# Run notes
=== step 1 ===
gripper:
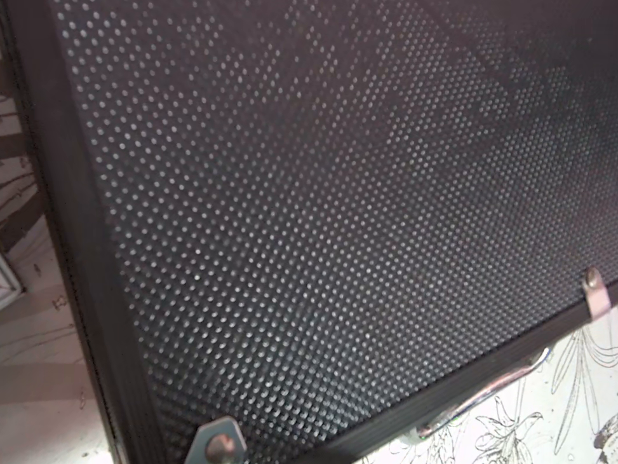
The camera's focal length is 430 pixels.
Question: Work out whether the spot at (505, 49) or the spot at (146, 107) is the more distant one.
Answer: The spot at (505, 49) is the farther one.

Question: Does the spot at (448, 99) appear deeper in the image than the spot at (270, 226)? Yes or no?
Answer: yes

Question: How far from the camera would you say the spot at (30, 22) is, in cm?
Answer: It's roughly 7.4 centimeters from the lens.

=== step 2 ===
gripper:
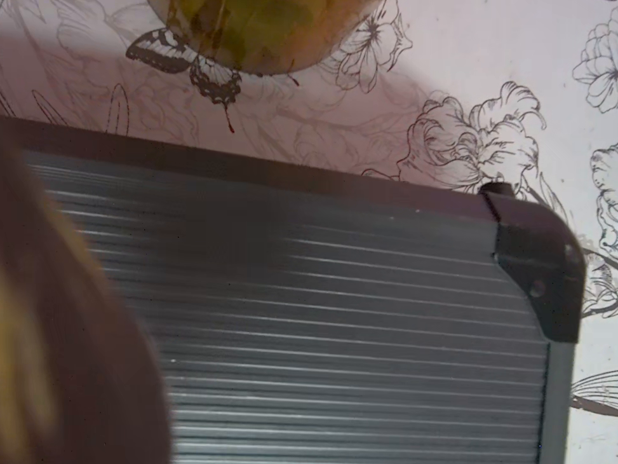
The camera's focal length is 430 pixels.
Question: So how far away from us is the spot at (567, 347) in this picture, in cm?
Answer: Its depth is about 16.7 centimeters.

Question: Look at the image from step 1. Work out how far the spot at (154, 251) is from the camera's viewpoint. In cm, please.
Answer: I'd say 7.8 centimeters.

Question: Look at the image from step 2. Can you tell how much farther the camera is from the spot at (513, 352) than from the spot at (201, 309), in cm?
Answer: The spot at (513, 352) is farther by 2.6 centimeters.

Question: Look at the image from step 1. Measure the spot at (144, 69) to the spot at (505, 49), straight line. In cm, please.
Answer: They're about 10.8 centimeters apart.

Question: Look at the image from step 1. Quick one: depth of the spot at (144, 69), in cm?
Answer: I'd estimate 8.2 centimeters.

